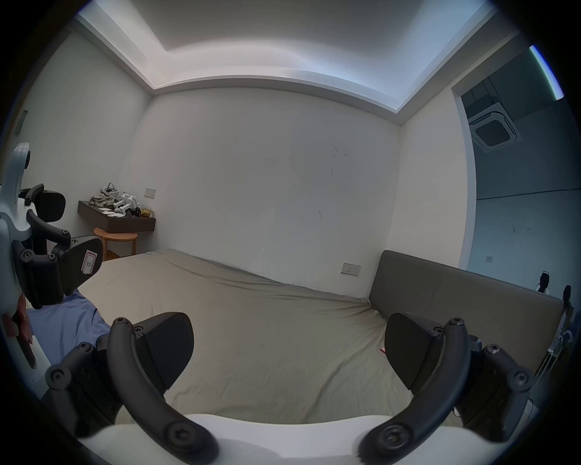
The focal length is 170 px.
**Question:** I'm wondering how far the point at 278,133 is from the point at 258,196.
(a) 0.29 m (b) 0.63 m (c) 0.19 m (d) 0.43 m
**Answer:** b

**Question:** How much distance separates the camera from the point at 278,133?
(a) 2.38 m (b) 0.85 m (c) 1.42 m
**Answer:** c

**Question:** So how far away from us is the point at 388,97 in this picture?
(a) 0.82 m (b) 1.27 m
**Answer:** b

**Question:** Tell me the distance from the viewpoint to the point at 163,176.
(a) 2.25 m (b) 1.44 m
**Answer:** b

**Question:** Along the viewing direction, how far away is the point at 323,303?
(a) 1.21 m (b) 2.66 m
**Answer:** a

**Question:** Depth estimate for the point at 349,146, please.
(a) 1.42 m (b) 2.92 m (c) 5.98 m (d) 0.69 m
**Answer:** a

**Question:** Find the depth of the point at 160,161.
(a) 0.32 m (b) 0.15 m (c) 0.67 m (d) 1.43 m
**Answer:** d

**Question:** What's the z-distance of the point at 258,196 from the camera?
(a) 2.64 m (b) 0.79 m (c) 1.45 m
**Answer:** c

